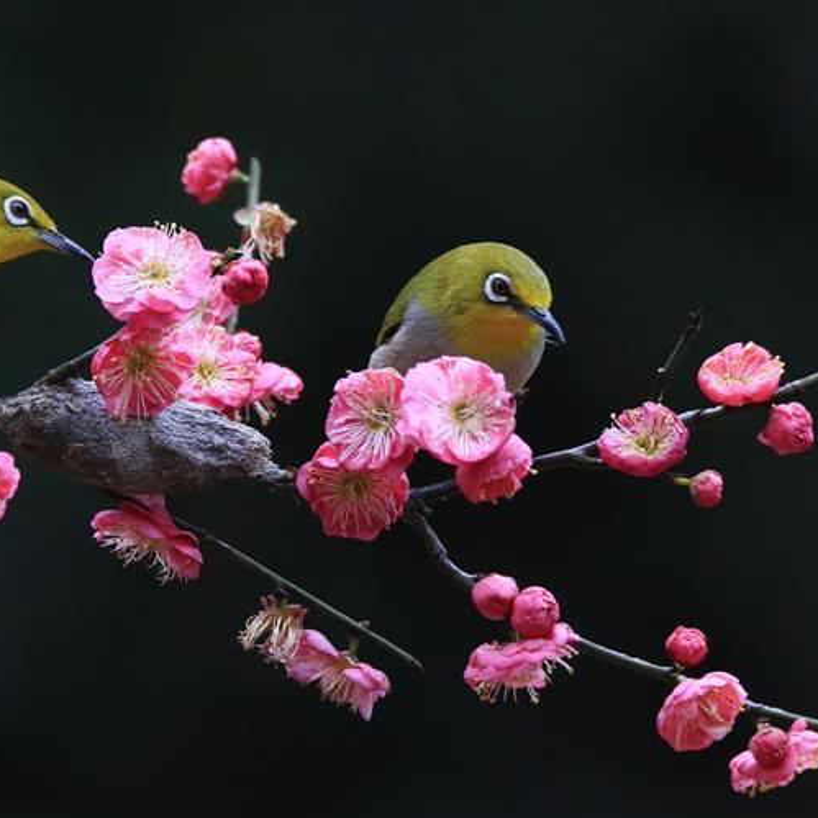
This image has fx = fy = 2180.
**What is the Euclidean distance between the flower cluster at 405,430 and the blossom stem at 302,592 (millimeters)? No need to be exact. Number only.**
60

**Camera distance of the blossom stem at 302,592 (millimeters)? No need to be exact. Number only.**
562

**Where along the depth axis is the flower cluster at 405,430, counting from the camera (millimeters)? No need to be exact. Number only.**
526

**Could you estimate how far the spot at pixel 76,449 is from the camera (millimeters)? No need to be exact. Number only.**
547

